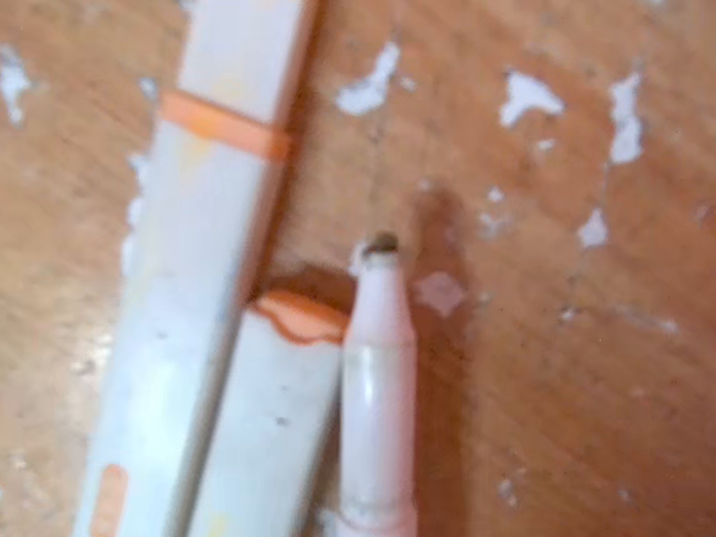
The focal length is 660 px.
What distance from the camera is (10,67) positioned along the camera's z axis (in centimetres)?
8.7

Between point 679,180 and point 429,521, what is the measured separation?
0.166 feet

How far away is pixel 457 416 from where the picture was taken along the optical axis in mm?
83

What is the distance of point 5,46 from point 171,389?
0.045m

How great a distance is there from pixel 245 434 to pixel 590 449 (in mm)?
44

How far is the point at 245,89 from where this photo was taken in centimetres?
7.4

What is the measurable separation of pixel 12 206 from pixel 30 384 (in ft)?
0.076

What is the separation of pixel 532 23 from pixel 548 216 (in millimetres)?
20

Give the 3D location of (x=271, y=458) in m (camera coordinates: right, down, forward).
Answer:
(-0.011, 0.022, 0.079)

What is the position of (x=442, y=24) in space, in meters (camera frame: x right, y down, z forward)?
(0.010, -0.025, 0.077)

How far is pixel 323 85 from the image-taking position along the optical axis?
80 millimetres

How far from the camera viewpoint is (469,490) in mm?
84

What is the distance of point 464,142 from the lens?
7.8cm

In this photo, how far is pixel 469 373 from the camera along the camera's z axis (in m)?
0.082

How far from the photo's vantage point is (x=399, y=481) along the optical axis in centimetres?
7.4

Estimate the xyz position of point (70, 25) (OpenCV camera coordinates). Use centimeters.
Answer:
(-3.4, -2.7, 8.4)

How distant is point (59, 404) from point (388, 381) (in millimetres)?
50

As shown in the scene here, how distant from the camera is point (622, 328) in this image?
7.8 centimetres
